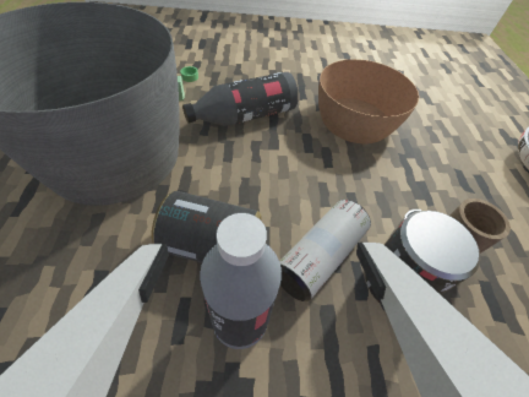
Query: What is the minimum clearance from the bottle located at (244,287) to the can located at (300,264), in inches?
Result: approximately 1 inch
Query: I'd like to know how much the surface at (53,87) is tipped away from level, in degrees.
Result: approximately 82°
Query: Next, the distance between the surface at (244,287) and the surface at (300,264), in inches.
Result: approximately 5 inches
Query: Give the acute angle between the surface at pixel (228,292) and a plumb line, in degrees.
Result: approximately 25°
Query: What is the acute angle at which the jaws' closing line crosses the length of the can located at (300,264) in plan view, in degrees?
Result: approximately 47°
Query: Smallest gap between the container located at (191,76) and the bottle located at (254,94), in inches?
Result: approximately 4 inches
